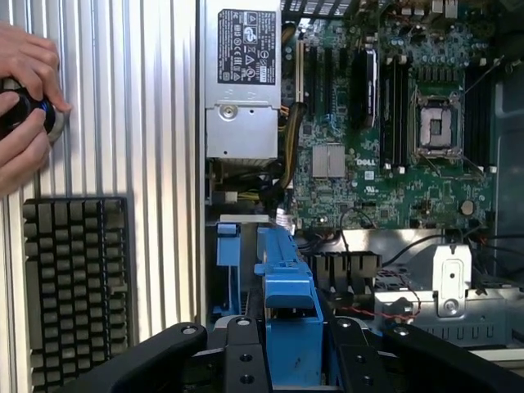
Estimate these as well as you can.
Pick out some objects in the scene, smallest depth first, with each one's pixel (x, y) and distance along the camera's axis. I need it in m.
- silver power supply: [242, 94]; 0.282 m
- black keyboard: [77, 252]; 0.410 m
- green motherboard: [341, 169]; 0.432 m

